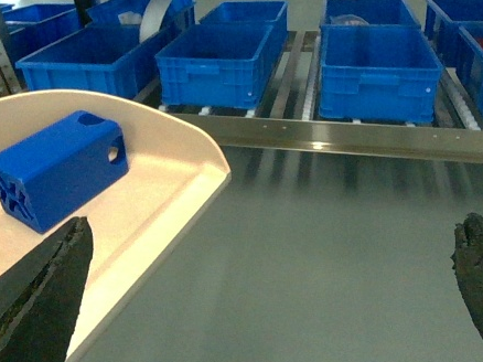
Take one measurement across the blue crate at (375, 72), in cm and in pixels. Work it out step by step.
Physical size: about 30.6 cm
Opposite edges: (322, 70), (440, 76)
Apparent size = sqrt((440 - 322)^2 + (76 - 70)^2) = 118 px
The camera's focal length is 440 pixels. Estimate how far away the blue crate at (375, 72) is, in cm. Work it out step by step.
Distance = focal length * physical size / apparent size = 440 * 30.6 / 118 = 114.1 cm
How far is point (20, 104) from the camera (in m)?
0.333
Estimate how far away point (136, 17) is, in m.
1.776
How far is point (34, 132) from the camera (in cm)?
31.5
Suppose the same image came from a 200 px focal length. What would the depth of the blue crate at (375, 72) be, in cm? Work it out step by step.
Distance = focal length * physical size / apparent size = 200 * 30.6 / 118 = 51.9 cm
